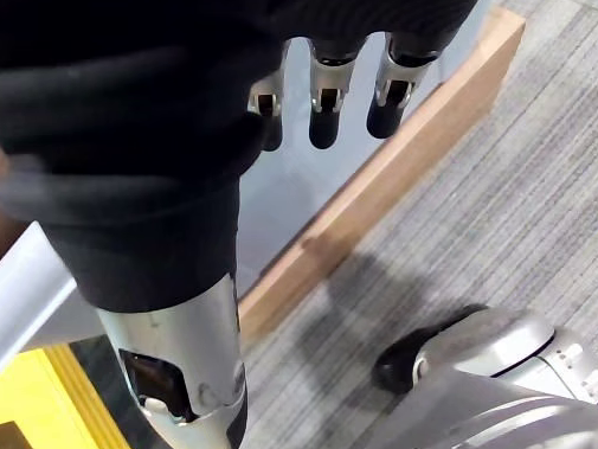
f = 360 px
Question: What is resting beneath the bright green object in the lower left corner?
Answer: The object in the lower left corner is bright yellow rather than green, and what lies beneath it cannot be clearly seen.

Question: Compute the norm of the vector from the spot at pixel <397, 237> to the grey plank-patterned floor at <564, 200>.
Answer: About 0.225 m

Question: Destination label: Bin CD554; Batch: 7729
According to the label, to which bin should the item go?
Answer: The item should go to bin CD554.

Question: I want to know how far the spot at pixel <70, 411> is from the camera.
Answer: About 0.469 m

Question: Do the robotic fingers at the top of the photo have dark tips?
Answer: Yes, they do.

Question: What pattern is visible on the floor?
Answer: The floor has a pattern of fine parallel streaks or stripes.

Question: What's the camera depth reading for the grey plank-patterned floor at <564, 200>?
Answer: About 0.531 m

